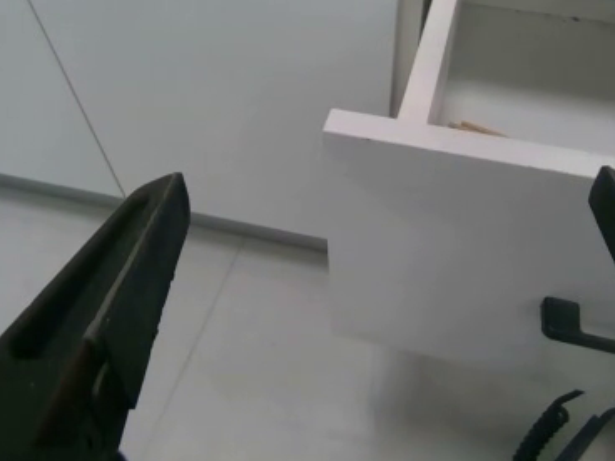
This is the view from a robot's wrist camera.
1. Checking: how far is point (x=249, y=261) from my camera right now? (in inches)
approximately 34.9 inches
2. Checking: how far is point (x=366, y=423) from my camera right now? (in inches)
approximately 28.9 inches
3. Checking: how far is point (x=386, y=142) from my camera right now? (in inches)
approximately 9.7 inches
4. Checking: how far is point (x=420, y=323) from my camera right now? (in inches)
approximately 15.1 inches
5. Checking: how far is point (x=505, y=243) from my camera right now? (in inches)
approximately 11.2 inches
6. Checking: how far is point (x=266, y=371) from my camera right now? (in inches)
approximately 31.0 inches
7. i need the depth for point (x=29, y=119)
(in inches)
approximately 30.9 inches
